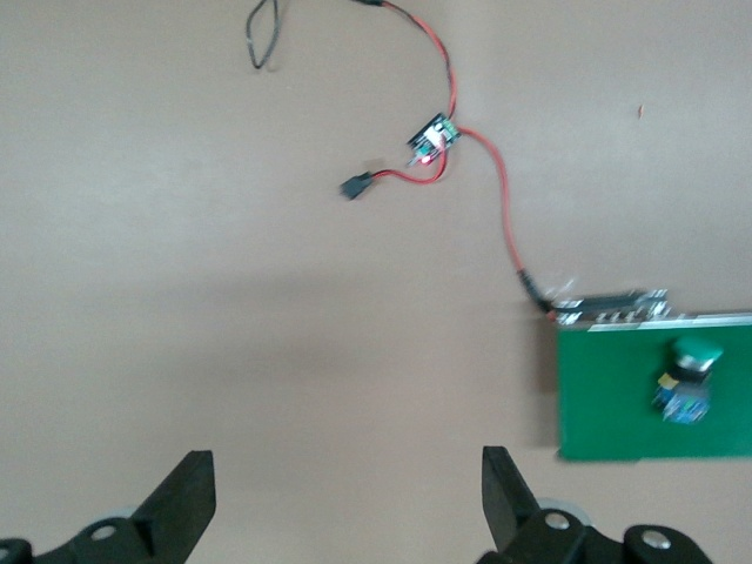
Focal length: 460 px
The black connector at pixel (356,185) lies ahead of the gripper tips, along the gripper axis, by 37.7 cm.
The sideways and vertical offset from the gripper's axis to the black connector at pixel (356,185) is 1.7 cm to the left and 14.8 cm up.
